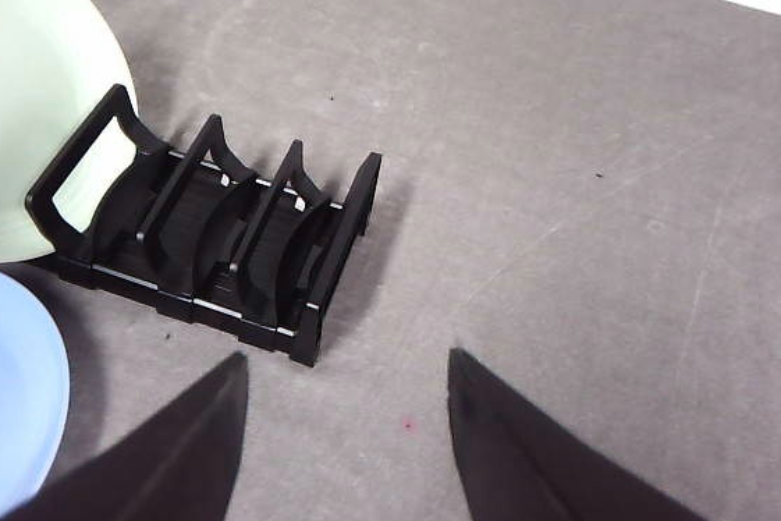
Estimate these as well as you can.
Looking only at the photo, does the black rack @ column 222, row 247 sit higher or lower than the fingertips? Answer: higher
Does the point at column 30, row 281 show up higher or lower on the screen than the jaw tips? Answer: higher
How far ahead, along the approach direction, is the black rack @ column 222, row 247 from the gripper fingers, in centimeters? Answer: about 28.1 centimeters
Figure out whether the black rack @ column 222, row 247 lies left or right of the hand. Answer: left
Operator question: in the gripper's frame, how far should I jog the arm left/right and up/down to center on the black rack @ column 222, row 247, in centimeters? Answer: left: 8.4 centimeters; down: 9.6 centimeters
